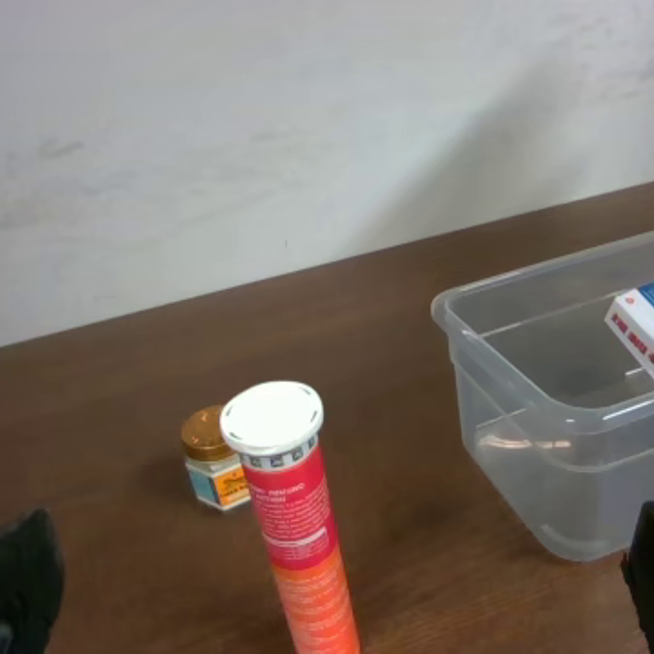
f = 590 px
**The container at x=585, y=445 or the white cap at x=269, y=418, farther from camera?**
I think the container.

